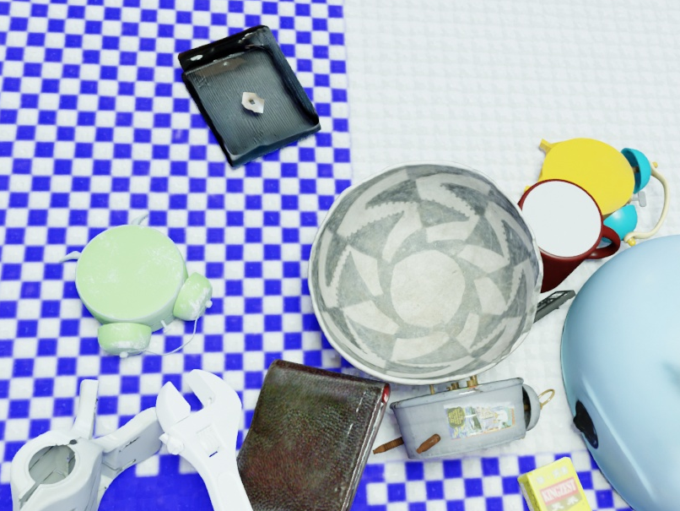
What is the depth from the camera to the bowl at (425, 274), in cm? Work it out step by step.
Edge pixels: (308, 273), (542, 273)
True span parallel to the image plane ~ 18.6 cm
Span in the image = 542 - 308 = 234 px
Focal length ~ 770 px
Distance = focal length * true span / span in the image = 770 * 18.6 / 234 = 61.2 cm
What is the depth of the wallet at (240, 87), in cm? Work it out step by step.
Edge pixels: (216, 40), (278, 149)
True span parallel to the image plane ~ 11.1 cm
Span in the image = sqrt((278 - 216)**2 + (149 - 40)**2) = 125 px
Distance = focal length * true span / span in the image = 770 * 11.1 / 125 = 68.4 cm
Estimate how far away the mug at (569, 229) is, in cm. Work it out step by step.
Edge pixels: (532, 185), (578, 266)
True span parallel to the image plane ~ 8.0 cm
Span in the image = sqrt((578 - 532)**2 + (266 - 185)**2) = 93 px
Distance = focal length * true span / span in the image = 770 * 8.0 / 93 = 66.2 cm
